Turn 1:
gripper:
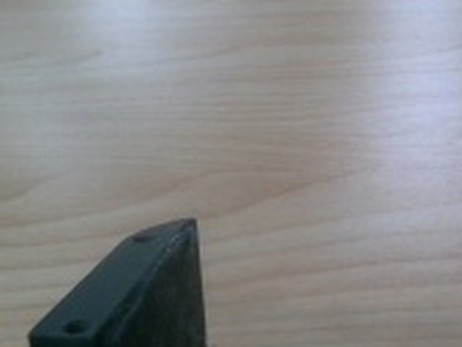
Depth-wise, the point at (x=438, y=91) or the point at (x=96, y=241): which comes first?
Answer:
point at (x=96, y=241)
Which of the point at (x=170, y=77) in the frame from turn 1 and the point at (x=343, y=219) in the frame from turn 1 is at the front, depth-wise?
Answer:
point at (x=343, y=219) in the frame from turn 1
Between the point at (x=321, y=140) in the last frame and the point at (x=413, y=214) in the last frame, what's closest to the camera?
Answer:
point at (x=413, y=214) in the last frame
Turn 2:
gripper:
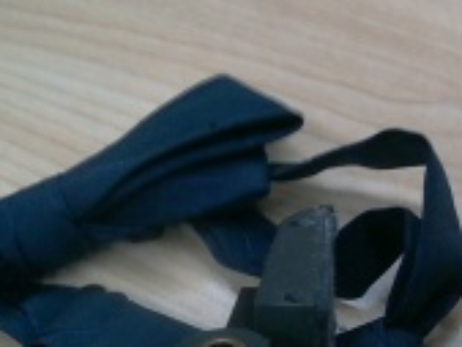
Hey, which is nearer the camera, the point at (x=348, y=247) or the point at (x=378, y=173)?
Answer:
point at (x=348, y=247)
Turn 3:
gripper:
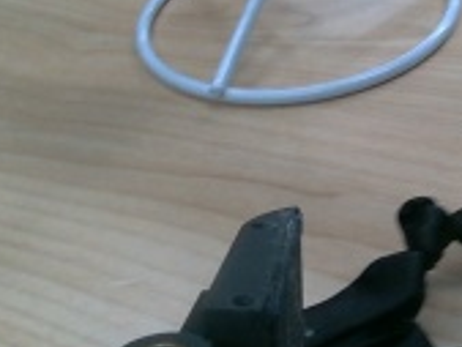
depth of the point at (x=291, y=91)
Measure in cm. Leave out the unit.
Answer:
21.2
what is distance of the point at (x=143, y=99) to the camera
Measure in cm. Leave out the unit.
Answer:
23.6
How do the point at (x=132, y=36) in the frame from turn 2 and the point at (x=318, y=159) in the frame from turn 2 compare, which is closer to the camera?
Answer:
point at (x=318, y=159) in the frame from turn 2
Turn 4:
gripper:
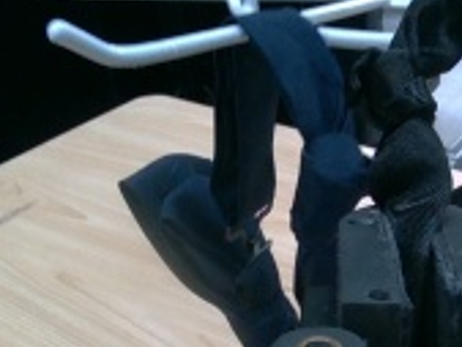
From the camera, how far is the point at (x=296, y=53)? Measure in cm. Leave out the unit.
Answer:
12.2
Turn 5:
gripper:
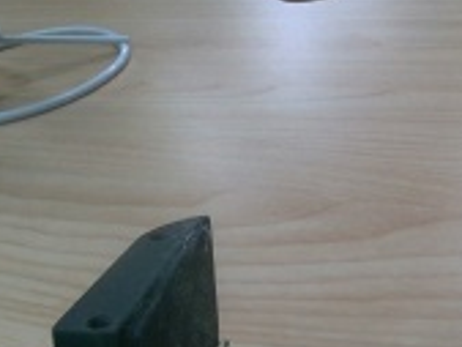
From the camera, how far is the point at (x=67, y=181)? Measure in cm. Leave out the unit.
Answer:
29.6
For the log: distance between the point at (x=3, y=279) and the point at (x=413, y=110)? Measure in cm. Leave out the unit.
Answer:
19.3
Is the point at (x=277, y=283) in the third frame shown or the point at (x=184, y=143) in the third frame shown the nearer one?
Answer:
point at (x=277, y=283) in the third frame shown
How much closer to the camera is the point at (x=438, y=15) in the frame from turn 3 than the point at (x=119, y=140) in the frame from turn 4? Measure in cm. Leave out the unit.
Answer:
33.6
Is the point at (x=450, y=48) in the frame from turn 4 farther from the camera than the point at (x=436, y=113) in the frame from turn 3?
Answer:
no
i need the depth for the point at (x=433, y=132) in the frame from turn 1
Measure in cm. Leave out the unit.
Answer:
21.8
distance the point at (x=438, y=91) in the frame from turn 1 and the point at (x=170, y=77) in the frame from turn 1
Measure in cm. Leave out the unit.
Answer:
11.8
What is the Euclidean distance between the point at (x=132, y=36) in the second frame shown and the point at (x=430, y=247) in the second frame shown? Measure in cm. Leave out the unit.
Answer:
14.1
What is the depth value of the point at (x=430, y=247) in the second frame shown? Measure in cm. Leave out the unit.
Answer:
8.6
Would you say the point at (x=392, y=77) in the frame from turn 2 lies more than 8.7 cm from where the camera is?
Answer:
yes
